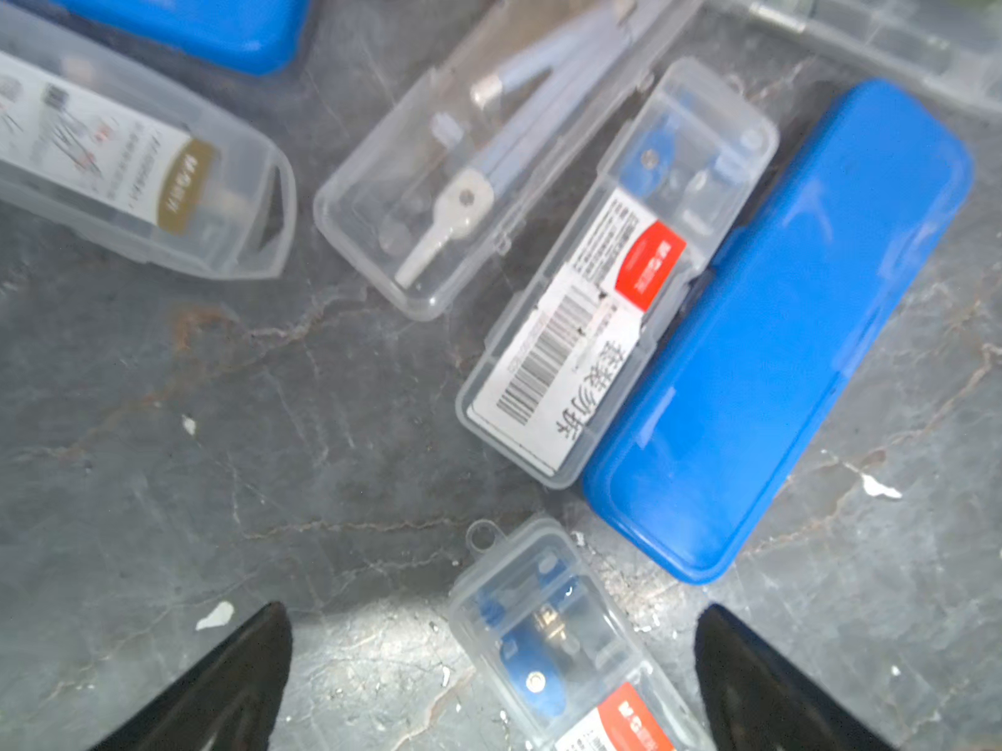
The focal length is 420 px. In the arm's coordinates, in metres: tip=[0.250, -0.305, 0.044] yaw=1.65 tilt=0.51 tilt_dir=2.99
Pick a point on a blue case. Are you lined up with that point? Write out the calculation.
Blue case: at (722, 415)
Going straight down, the gripper lands at: (483, 565)
Offset right in the image ≈ 0.070 m
Offset up in the image ≈ 0.041 m
Image right, in the arm's axes = (cos(yaw), sin(yaw)) = (cos(1.65), sin(1.65)) = (-0.079, 0.997)
Image up, in the arm's axes = (-sin(yaw), cos(yaw)) = (-0.997, -0.079)
Move = offset right · image right + offset up · image up = 0.070 · (-0.079, 0.997) + 0.041 · (-0.997, -0.079) = (-0.046, 0.067) m
Goal = tip + move = (0.250, -0.305) + (-0.046, 0.067) = (0.204, -0.238) m
Distance to move = √((-0.046)² + 0.067²) = 0.081 m
Lined up (within 0.02 m)? 0.081 ≥ 0.02, so no
